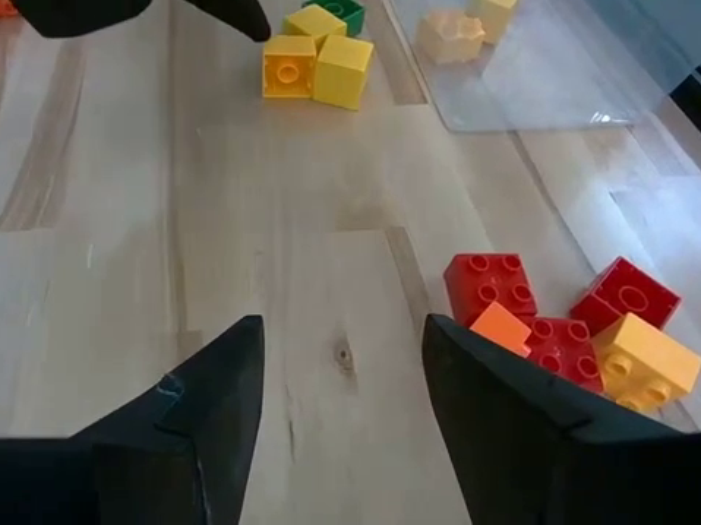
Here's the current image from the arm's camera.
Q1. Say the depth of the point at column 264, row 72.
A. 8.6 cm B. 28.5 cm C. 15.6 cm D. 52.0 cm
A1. B.

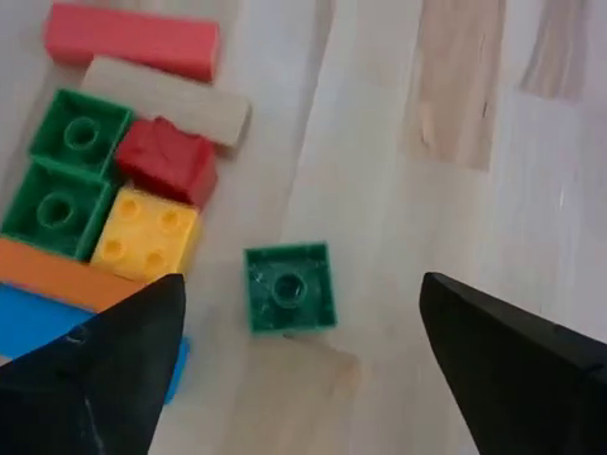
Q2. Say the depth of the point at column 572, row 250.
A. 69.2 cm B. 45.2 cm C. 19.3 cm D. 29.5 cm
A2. C.

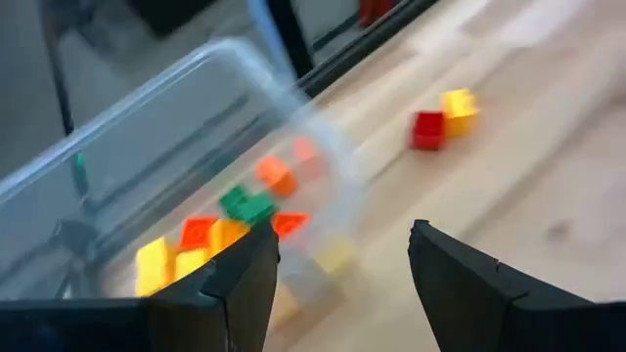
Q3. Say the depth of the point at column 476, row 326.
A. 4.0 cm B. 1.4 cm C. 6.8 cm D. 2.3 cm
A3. C.

